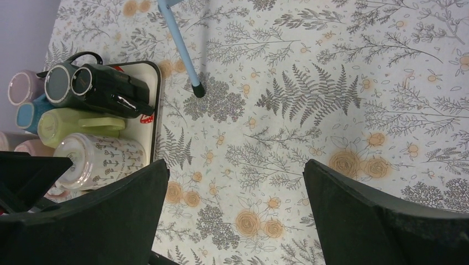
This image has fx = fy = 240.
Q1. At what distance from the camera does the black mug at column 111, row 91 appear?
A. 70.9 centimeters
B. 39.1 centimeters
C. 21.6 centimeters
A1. B.

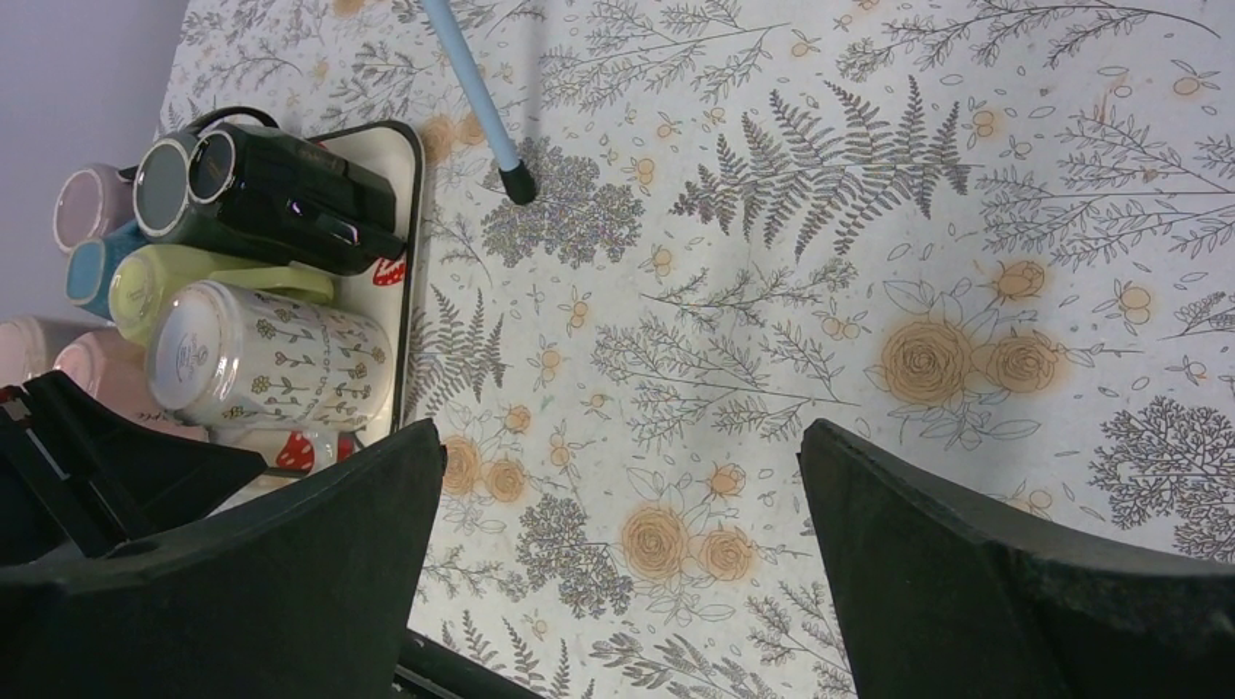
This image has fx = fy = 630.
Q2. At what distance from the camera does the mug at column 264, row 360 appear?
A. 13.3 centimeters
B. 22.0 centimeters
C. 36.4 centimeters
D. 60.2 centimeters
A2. C.

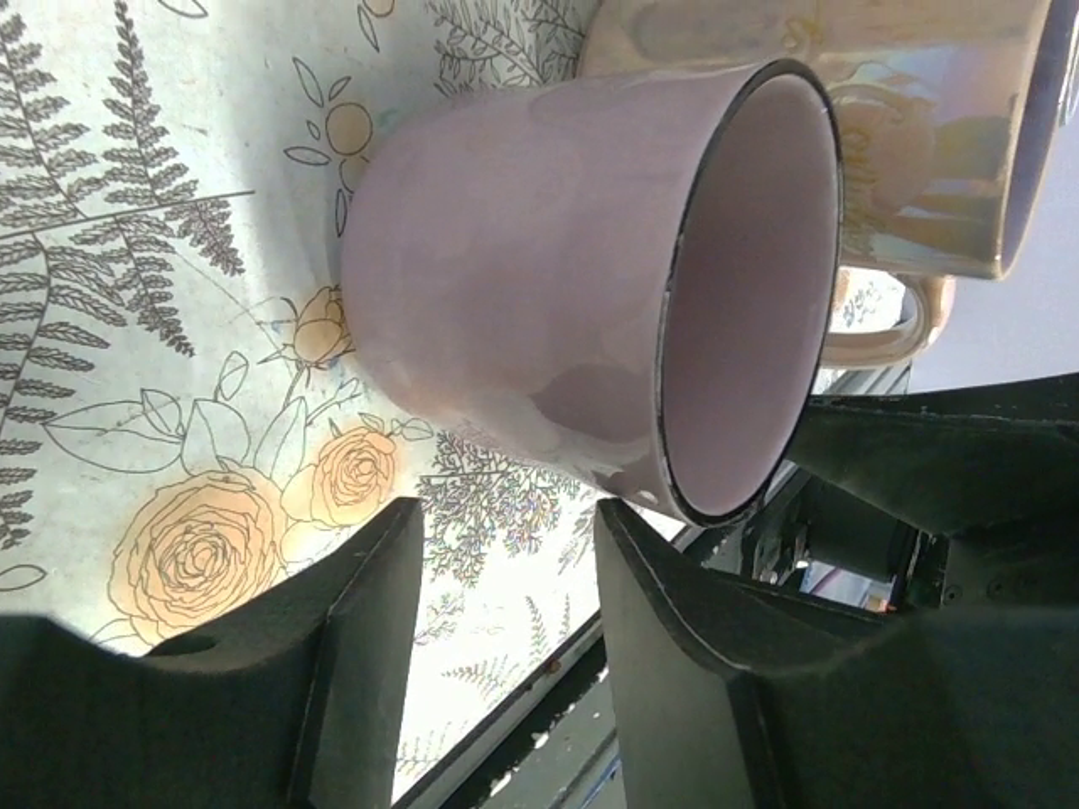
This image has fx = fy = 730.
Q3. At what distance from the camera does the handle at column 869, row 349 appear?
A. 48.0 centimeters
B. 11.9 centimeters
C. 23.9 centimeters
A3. C.

